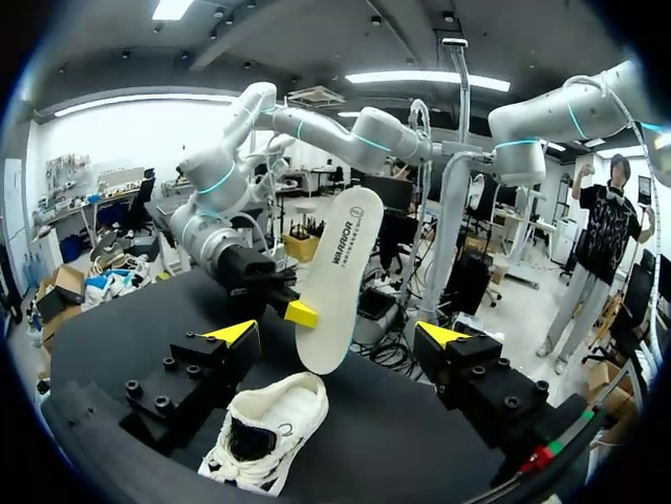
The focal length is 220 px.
the depth at the spot at x=385, y=126 in cm?
=> Roughly 52 centimetres.
Let me know the depth of the spot at x=343, y=151. Use cm.
=> Roughly 58 centimetres.
What's the length of the vector from the spot at x=179, y=197 to the spot at x=385, y=126 in cm?
=> Roughly 166 centimetres.
If I drew a straight line from the spot at x=475, y=93 to the spot at x=417, y=63, how long would it be in cm?
=> Roughly 126 centimetres.
How far does the camera sit from the spot at x=179, y=197 in cm?
=> Roughly 142 centimetres.
distance the spot at x=230, y=95 and the spot at x=343, y=151
Use cm.
=> Roughly 474 centimetres.
is the camera less than 100 centimetres away from the spot at x=417, y=63
=> No.
For this photo, is the spot at x=475, y=93 or the spot at x=271, y=301 closer to the camera?
=> The spot at x=271, y=301.
